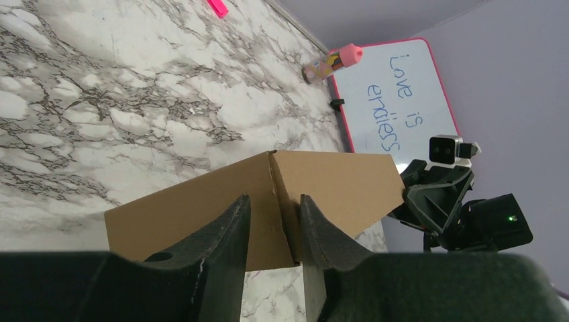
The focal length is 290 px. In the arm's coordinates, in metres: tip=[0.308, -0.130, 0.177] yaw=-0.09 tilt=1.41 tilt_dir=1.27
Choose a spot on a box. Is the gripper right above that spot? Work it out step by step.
Box: pixel (335, 180)
Going straight down, the gripper lands at: (263, 203)
Error right in the image ≈ 0.061 m
Error up in the image ≈ 0.029 m
Image right, in the arm's axes = (cos(yaw), sin(yaw)) = (cos(-0.09), sin(-0.09)) = (0.996, -0.090)
Image up, in the arm's axes = (-sin(yaw), cos(yaw)) = (0.090, 0.996)
Move = error right × image right + error up × image up = 0.061 × (0.996, -0.090) + 0.029 × (0.090, 0.996) = (0.063, 0.023) m
Target = tip + move = (0.308, -0.130) + (0.063, 0.023) = (0.371, -0.107) m
Length of the move = √(0.063² + 0.023²) = 0.067 m
Lined up (within 0.02 m)? 0.067 ≥ 0.02, so no
